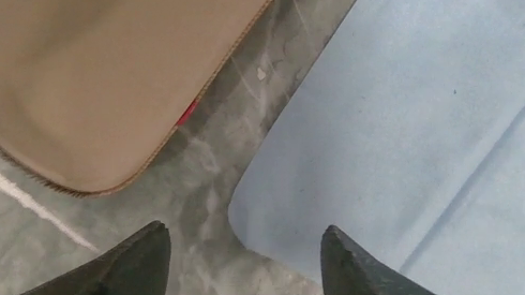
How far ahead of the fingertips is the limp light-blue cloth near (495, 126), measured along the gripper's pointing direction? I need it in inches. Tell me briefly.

Close to 1.3in.

